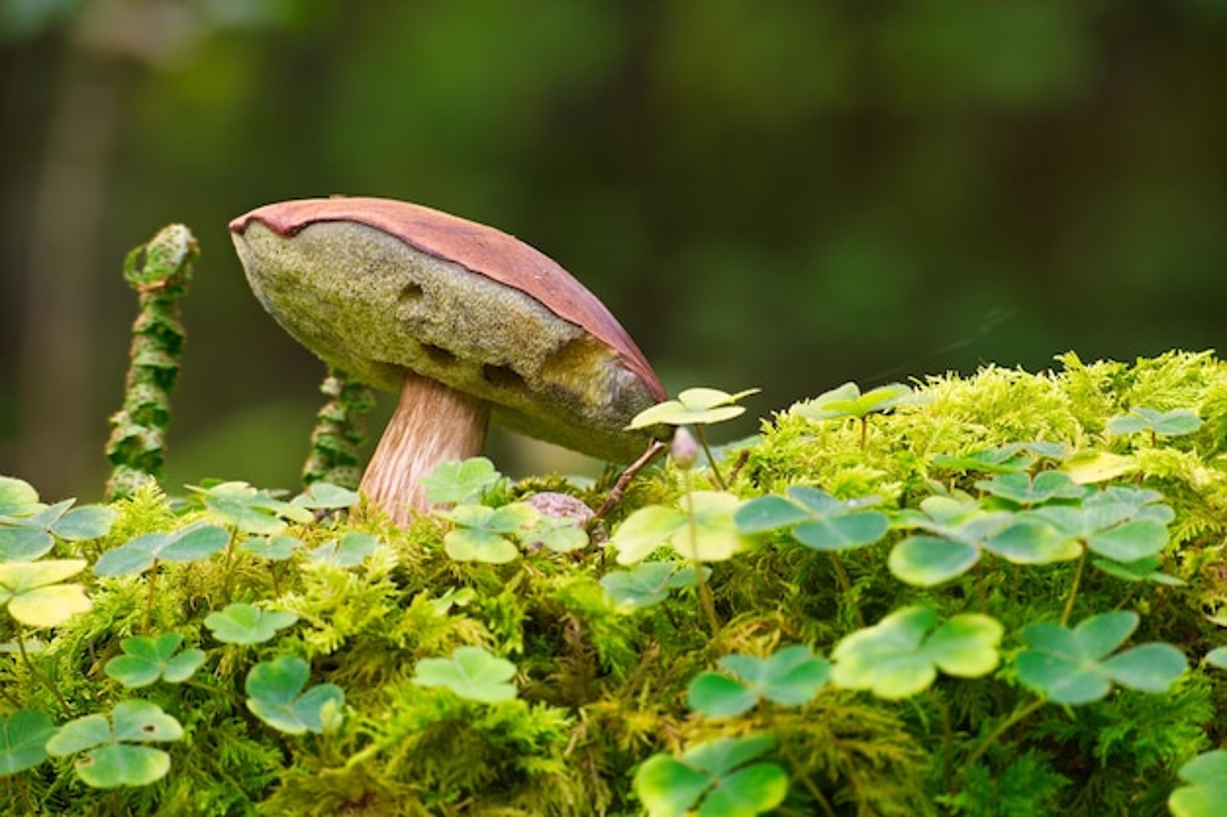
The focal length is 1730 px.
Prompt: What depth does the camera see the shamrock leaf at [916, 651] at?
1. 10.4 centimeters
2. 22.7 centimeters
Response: 2. 22.7 centimeters

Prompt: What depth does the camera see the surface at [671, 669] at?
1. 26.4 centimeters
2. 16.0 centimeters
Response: 1. 26.4 centimeters

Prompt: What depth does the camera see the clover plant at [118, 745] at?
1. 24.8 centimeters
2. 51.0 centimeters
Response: 1. 24.8 centimeters

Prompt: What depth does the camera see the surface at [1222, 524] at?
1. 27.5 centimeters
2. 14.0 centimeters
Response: 1. 27.5 centimeters

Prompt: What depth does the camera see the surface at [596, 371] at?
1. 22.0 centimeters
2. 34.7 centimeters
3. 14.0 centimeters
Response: 2. 34.7 centimeters

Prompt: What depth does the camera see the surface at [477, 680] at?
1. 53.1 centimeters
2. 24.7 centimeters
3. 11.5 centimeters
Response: 2. 24.7 centimeters

